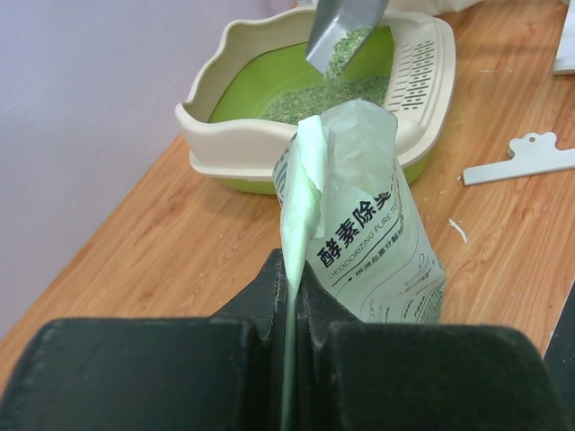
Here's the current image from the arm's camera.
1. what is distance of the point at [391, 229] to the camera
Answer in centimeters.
Roughly 18.5 cm from the viewpoint.
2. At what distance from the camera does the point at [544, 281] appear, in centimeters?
Depth: 32.6 cm.
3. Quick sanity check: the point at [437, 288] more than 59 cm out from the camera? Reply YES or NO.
NO
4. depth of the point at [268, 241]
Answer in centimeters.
Roughly 49.0 cm.
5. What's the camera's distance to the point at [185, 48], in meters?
Approximately 0.703 m.
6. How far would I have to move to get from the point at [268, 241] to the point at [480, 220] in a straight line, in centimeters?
The distance is about 26.5 cm.
